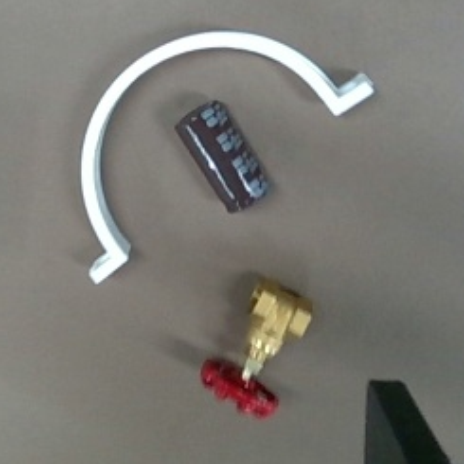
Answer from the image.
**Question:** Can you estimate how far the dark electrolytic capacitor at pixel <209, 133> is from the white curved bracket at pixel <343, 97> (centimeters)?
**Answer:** My estimate is 7.8 cm.

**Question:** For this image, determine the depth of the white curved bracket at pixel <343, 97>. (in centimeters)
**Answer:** Estimated at 40.9 cm.

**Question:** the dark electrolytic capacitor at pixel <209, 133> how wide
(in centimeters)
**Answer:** I'd say 2.9 cm.

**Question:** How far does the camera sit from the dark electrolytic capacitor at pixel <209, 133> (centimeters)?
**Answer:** Looks like 41.5 cm.

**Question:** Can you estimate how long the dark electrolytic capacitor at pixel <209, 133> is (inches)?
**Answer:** I'd guess 2.4 in.

